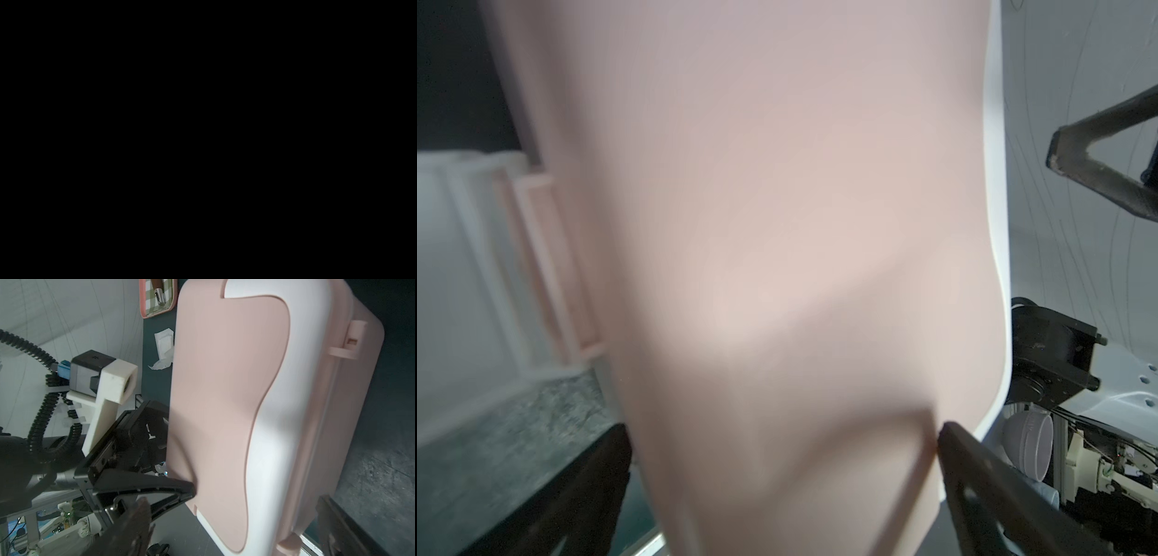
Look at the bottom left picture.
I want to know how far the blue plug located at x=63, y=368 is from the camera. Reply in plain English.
18.6cm from the camera.
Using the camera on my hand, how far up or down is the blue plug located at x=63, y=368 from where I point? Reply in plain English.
The blue plug located at x=63, y=368 is 2.6cm up.
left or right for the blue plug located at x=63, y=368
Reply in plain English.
Left, judging by the image.
